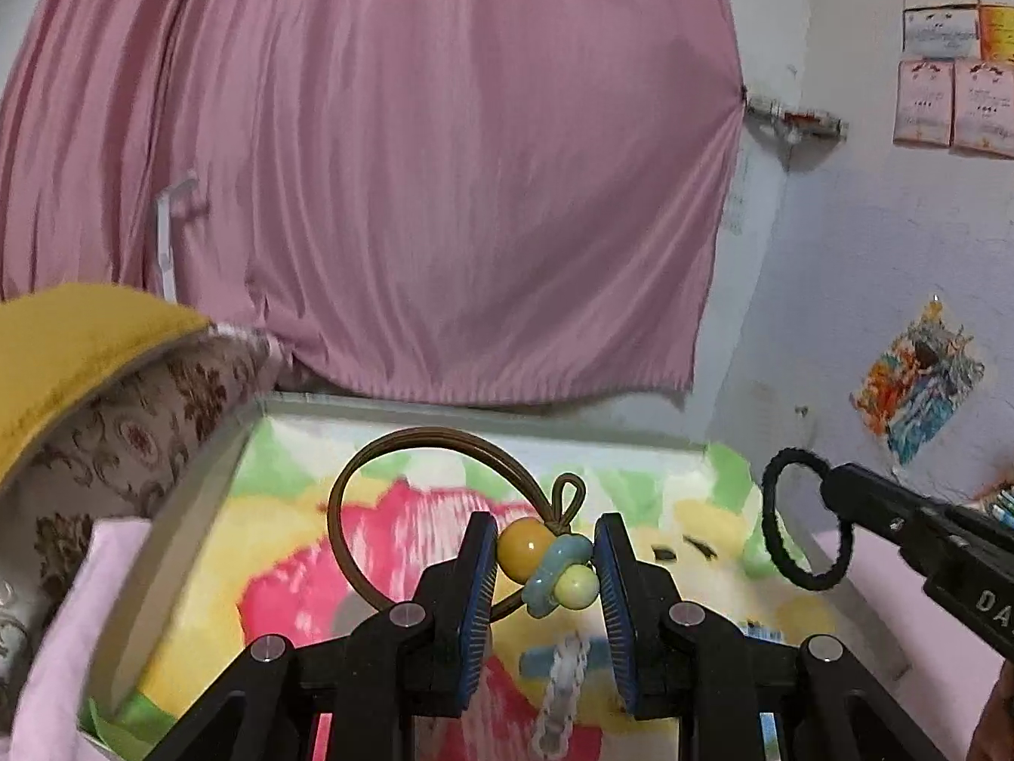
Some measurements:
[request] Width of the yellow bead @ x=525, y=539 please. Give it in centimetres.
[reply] Something like 1.2cm.
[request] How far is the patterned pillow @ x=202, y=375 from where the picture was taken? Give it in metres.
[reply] Around 0.610m.
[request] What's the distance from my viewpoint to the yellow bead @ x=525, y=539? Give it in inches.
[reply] It's about 4.5in away.
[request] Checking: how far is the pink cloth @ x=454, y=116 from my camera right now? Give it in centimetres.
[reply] Roughly 94.0cm.
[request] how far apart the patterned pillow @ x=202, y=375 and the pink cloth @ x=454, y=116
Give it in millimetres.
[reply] Straight line: 802mm.
